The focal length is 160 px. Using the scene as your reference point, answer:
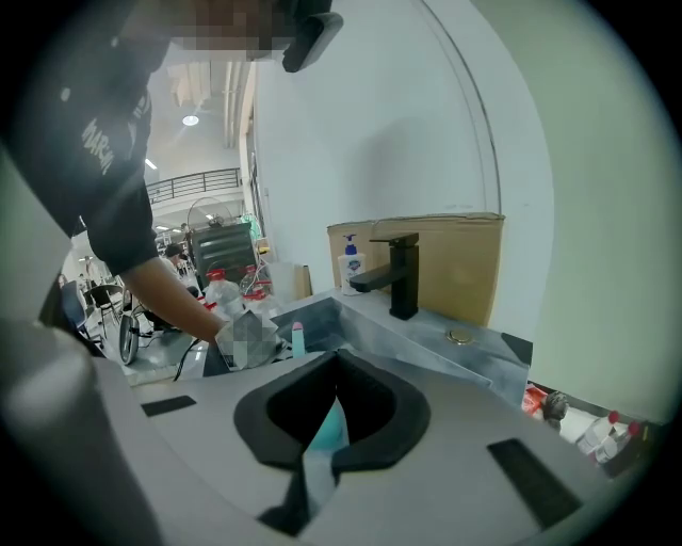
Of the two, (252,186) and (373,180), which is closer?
(373,180)

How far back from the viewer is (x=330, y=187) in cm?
61.8

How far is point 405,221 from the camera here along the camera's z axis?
368mm

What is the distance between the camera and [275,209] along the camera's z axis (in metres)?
1.467

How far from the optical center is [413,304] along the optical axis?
310 mm

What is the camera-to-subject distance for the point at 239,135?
143.12 inches

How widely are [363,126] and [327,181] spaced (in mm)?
277

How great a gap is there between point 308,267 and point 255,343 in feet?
2.760

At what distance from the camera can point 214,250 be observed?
1.084 m

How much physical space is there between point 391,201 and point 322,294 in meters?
0.340

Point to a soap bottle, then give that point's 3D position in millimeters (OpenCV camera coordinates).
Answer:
(350,266), at (31, -14, 430)

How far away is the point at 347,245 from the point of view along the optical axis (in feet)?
1.426

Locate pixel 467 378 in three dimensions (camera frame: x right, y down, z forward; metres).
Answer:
(0.188, 0.156, 0.172)

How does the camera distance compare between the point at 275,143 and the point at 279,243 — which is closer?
the point at 275,143

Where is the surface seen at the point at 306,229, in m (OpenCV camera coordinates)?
(-0.193, -0.249, 0.936)

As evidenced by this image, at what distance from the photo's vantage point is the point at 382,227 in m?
0.437

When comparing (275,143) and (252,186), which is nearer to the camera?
(275,143)

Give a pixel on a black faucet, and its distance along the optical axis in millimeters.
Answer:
[399,275], 270 millimeters

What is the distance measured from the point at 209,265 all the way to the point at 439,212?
1.459 metres
